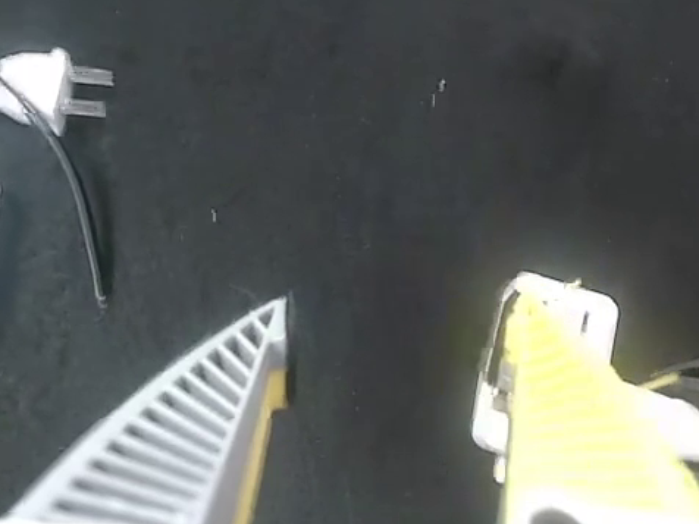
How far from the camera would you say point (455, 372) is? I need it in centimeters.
20.0 centimeters
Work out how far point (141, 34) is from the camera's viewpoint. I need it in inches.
9.1 inches
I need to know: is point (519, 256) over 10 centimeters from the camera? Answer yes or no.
yes
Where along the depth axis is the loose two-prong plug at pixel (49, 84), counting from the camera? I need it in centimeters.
21.0 centimeters
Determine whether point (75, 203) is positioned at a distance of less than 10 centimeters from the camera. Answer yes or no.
no
